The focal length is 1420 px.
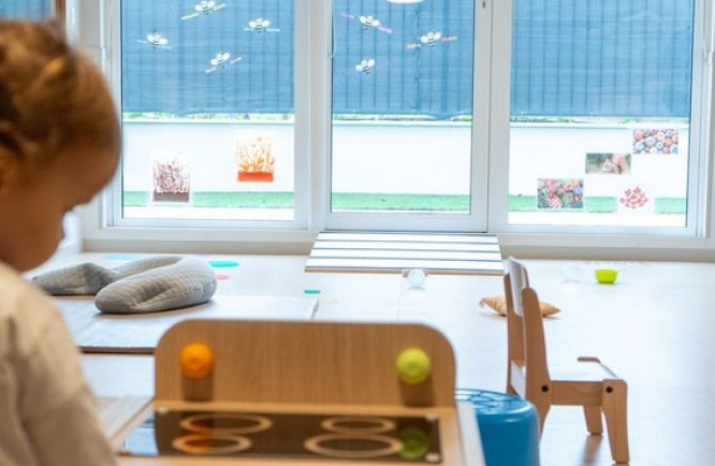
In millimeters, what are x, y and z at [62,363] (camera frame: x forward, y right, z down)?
(1114, -234, 104)

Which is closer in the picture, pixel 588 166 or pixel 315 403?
pixel 315 403

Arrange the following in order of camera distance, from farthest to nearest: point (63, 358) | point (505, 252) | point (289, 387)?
point (505, 252) → point (289, 387) → point (63, 358)

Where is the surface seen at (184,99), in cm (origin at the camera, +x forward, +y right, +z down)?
(760, -93, -72)

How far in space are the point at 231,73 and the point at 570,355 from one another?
3707 mm

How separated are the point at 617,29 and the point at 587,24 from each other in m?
0.16

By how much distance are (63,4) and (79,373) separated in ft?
20.3

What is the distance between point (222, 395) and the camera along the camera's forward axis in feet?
5.47

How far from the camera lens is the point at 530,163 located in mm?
7580

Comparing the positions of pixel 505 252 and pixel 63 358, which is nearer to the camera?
pixel 63 358

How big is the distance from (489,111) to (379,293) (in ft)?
6.46

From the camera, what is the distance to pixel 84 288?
506cm

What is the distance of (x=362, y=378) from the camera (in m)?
1.65

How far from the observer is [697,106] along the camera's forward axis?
294 inches

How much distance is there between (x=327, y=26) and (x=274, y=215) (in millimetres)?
1045

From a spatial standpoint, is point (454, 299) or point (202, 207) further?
point (202, 207)

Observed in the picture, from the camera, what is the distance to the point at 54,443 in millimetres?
1125

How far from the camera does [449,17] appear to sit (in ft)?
24.6

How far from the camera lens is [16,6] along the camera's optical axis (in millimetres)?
6364

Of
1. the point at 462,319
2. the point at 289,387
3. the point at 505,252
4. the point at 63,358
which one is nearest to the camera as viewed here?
the point at 63,358

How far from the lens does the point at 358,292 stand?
232 inches

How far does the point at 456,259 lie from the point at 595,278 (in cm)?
70

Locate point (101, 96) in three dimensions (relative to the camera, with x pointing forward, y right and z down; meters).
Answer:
(1.15, -0.21, -0.11)
